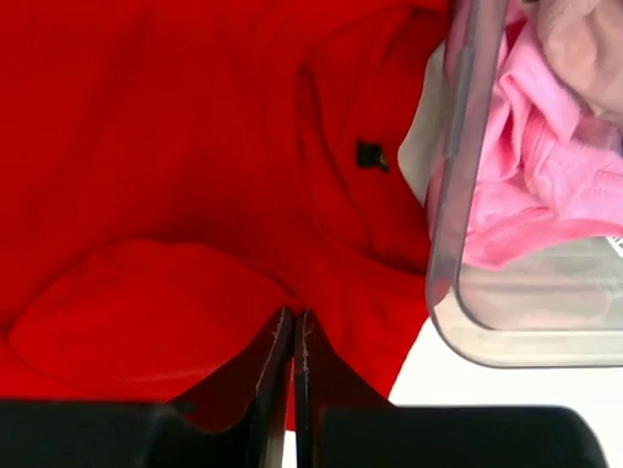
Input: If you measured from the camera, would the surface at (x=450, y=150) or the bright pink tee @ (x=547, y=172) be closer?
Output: the surface at (x=450, y=150)
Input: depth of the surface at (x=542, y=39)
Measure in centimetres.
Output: around 18.7 centimetres
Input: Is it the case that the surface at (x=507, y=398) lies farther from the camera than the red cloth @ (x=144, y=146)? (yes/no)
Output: yes
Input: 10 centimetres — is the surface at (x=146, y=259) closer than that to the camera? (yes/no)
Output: no
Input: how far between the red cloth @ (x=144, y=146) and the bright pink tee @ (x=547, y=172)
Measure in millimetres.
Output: around 195 millimetres
